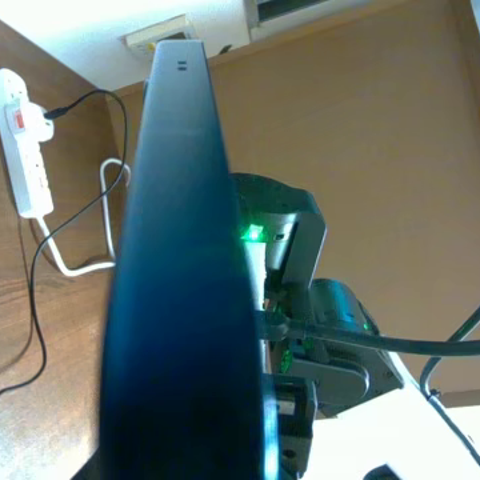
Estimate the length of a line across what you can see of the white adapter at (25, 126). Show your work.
Actual size ≈ 20.2 cm
Opposite edges: (13, 73), (45, 213)
Size in the image = √((45 - 13)² + (213 - 73)²) = 144 px
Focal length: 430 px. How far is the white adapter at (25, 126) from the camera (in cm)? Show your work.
Distance from the camera = focal length × actual size / size in the image = 430 × 20.2 / 144 = 60.3 cm
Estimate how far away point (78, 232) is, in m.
0.741
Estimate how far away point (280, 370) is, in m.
0.263
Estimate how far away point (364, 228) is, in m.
0.913
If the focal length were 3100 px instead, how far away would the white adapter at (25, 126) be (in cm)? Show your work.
Distance from the camera = focal length × actual size / size in the image = 3100 × 20.2 / 144 = 434.9 cm
